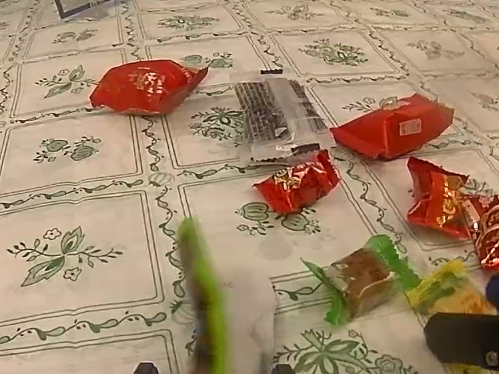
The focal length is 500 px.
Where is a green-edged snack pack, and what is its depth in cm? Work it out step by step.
Location: (359, 281)
Edges: (354, 251), (376, 307)
Size in pixels = sqrt((376 - 354)**2 + (307 - 251)**2) = 60 px
Real size ~ 2.4 cm
Depth = focal length * real size / size in pixels = 500 * 2.4 / 60 = 20.0 cm
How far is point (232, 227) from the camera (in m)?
0.227
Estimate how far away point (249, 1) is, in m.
0.441
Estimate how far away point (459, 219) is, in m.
0.214
